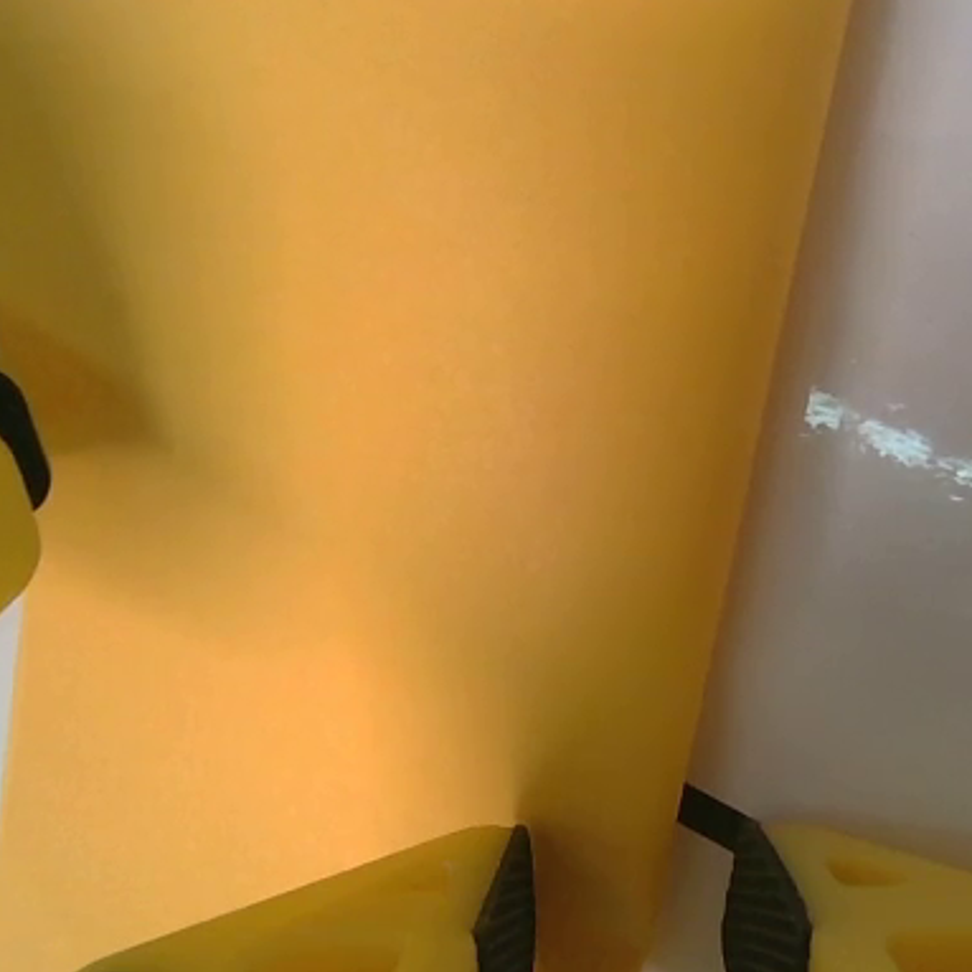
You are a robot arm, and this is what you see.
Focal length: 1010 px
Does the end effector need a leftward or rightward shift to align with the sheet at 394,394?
left

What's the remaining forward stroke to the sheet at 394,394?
26 mm

